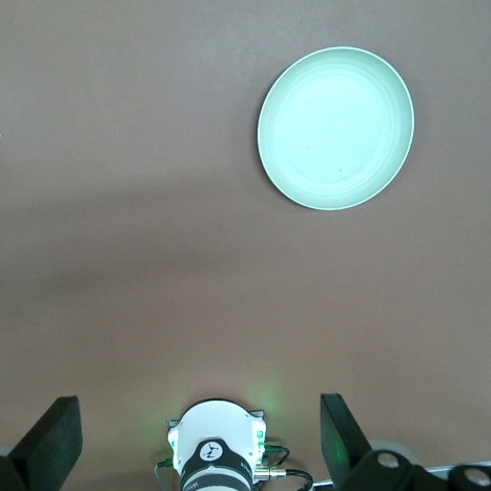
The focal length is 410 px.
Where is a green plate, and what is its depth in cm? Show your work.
Position in the image: (334, 126)
Opposite edges: (276, 187), (395, 68)
Size in pixels = √((395 - 276)² + (187 - 68)²) = 168 px
Actual size ≈ 22.6 cm
Distance from the camera = focal length · actual size / size in pixels = 410 · 22.6 / 168 = 55.2 cm
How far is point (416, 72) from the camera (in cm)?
56.5
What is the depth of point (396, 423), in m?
0.78
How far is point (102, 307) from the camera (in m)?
0.69
